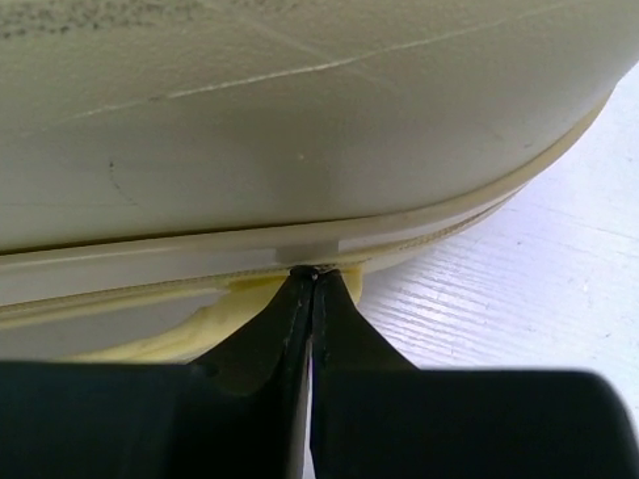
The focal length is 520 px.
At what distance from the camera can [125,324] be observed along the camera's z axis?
239mm

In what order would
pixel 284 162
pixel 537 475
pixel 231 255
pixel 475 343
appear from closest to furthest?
pixel 537 475 → pixel 284 162 → pixel 231 255 → pixel 475 343

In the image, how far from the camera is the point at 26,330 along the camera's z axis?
0.236m

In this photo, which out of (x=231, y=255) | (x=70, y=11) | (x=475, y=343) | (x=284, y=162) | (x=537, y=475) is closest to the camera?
(x=537, y=475)

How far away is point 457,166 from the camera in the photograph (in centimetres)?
9.9

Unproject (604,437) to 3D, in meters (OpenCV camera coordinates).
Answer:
(0.017, 0.012, 0.031)

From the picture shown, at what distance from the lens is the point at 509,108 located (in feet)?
0.266

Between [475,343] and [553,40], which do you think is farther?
[475,343]

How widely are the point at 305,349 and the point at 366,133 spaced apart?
0.121ft

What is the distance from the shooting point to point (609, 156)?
26.1cm

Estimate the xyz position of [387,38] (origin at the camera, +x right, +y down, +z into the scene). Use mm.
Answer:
(8, -25, 62)

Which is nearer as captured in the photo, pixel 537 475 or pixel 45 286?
pixel 537 475

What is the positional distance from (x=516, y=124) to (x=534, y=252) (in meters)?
0.177

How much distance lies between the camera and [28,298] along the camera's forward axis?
12.4 cm

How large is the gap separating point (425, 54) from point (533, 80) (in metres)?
0.021

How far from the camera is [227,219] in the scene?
10.8 centimetres

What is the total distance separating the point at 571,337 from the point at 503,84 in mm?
201

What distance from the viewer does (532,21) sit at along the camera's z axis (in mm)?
63

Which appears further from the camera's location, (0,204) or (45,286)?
(45,286)

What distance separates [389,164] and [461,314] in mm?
165

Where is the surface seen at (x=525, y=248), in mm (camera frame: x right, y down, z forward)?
(101, 4, 249)

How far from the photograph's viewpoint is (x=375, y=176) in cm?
9.7

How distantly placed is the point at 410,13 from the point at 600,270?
231mm
